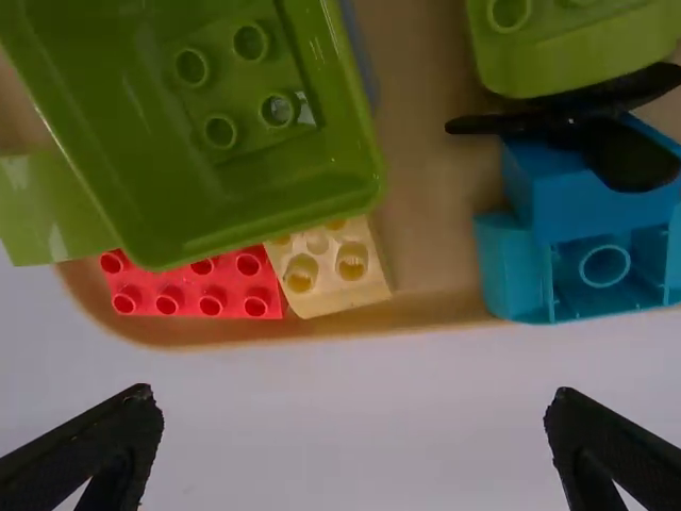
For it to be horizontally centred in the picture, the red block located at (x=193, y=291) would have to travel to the right.
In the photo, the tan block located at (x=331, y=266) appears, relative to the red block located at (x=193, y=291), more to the right.
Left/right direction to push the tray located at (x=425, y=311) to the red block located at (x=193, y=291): left.
